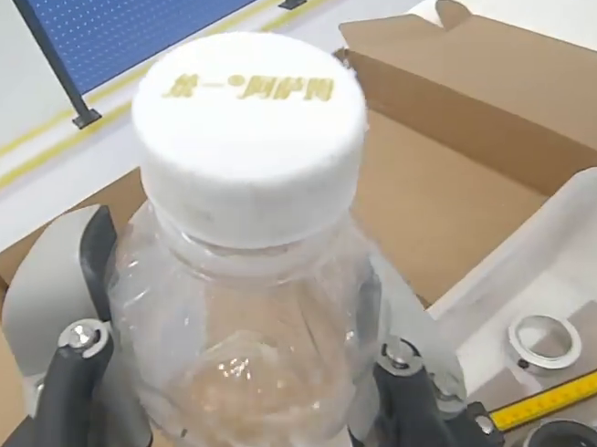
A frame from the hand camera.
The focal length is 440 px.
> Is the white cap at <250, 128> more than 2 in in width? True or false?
false
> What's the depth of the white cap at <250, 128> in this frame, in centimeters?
6.6 cm
